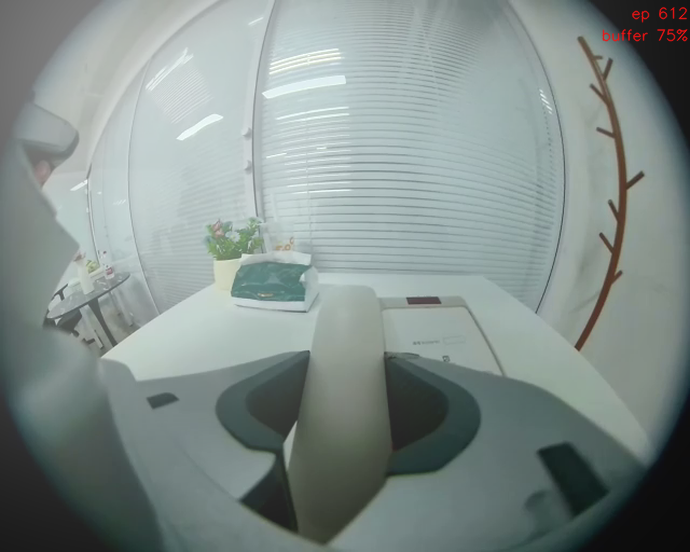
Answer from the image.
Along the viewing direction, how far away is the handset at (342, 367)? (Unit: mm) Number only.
86
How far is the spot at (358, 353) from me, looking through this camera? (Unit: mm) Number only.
93
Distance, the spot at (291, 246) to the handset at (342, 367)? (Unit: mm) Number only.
343
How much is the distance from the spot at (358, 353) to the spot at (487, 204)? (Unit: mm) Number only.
540
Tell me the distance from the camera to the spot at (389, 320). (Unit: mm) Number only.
152
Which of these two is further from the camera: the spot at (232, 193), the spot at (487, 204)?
spot at (232, 193)
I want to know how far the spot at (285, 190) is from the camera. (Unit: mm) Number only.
429
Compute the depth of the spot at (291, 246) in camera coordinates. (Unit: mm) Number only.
381
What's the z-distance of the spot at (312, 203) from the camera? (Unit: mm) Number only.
433
